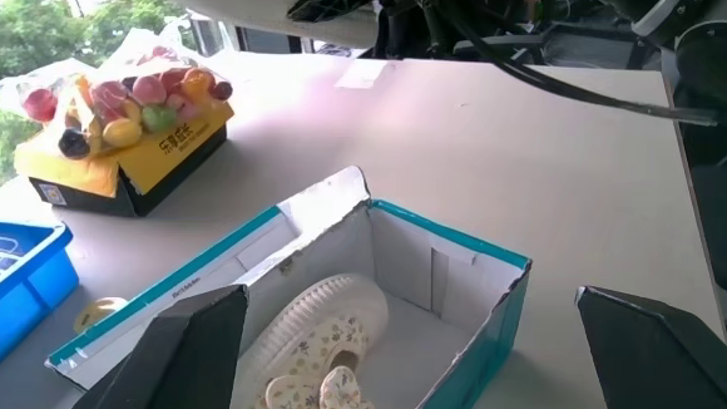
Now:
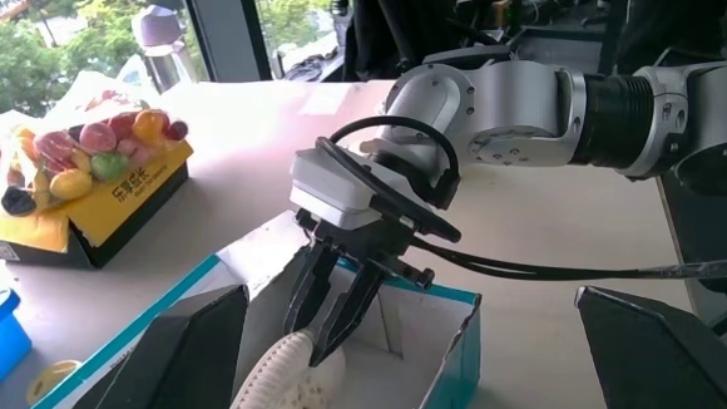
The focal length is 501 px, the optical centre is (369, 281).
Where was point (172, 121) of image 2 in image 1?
[218, 81]
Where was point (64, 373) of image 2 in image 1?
[109, 309]
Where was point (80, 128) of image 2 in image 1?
[134, 80]
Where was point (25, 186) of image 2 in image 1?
[81, 130]
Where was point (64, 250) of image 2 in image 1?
[112, 195]
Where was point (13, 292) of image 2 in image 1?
[67, 228]
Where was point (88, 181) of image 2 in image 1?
[138, 131]
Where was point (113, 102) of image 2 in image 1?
[163, 58]
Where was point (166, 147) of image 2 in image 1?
[210, 106]
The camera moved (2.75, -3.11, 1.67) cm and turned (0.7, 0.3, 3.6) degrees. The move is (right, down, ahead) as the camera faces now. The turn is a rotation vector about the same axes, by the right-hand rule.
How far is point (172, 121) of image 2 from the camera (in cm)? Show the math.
Same point in image 1: (218, 81)
Lens distortion: small
With the camera's turn undone = (218, 81) rotated by (-0.7, -0.3, -3.6) degrees = (204, 98)
Disparity in x = 204 - 172 = 32 px
Pixels from centre = 204 - 369 = -165 px
Depth = (focal length * move right - pixels from centre * move ahead) / disparity = (501 * 2.75 - (-165) * 1.67) / 32 = (1377.75 - (-275.55)) / 32 = 1653.3 / 32 = 51.7 cm
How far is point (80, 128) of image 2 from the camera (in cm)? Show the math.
Same point in image 1: (134, 80)
Lens distortion: small
With the camera's turn undone = (134, 80) rotated by (-0.7, -0.3, -3.6) degrees = (120, 102)
Disparity in x = 120 - 80 = 40 px
Pixels from centre = 120 - 369 = -249 px
Depth = (focal length * move right - pixels from centre * move ahead) / disparity = (501 * 2.75 - (-249) * 1.67) / 40 = (1377.75 - (-415.83)) / 40 = 1793.58 / 40 = 44.8 cm
